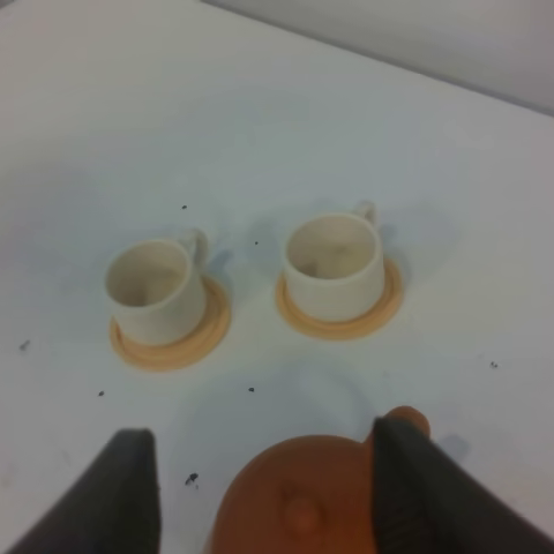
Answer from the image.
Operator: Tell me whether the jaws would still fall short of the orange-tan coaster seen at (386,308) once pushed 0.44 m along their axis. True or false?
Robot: false
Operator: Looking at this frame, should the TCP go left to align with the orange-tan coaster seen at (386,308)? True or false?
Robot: false
